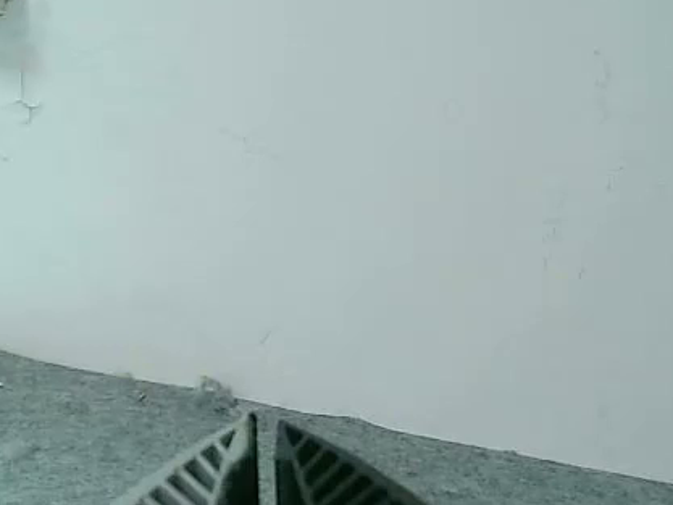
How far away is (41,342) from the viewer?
0.545 meters

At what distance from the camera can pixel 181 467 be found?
11.2 centimetres

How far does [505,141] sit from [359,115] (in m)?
0.090

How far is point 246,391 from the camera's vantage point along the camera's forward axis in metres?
0.514

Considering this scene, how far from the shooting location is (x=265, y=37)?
1.494 feet

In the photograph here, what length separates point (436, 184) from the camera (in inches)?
17.82

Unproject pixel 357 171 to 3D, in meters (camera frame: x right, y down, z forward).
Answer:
(0.013, -0.050, 0.461)

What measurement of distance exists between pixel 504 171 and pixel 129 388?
0.299 meters

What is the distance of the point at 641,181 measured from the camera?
1.403ft

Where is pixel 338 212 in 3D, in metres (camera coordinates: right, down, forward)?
(0.001, -0.026, 0.470)

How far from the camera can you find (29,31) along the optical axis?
48.9cm

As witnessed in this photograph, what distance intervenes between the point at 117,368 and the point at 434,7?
0.332 meters

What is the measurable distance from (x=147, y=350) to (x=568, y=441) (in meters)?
0.300

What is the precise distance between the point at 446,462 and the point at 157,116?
0.292 meters

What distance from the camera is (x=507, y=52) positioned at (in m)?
0.427

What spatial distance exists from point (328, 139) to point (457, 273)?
4.62 inches

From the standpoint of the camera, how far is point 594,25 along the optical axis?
415 millimetres

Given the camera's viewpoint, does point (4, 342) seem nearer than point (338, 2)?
No

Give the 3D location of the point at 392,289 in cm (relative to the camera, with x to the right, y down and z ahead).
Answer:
(3.7, 2.4, 47.4)

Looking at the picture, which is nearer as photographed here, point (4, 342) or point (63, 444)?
point (63, 444)
